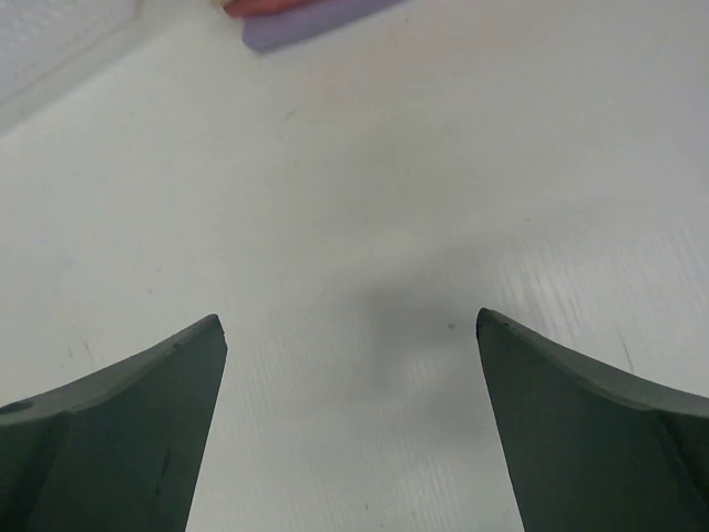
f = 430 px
distance from camera to the point at (126, 493)?

8.5 centimeters

Looking at this photo, is the point at (429, 236) or the point at (617, 451) farther from where the picture was taken?

the point at (429, 236)

Would you say the point at (494, 357) sits under 30 centimeters away from the camera? Yes or no?

yes

Is the point at (675, 329) or is the point at (216, 304) the farther one from the camera?

the point at (216, 304)

Give me the range from the camera to the point at (322, 345).

27.2 centimeters

What's the straight distance from the point at (126, 493) over to the point at (617, 451)?

9.1 centimeters

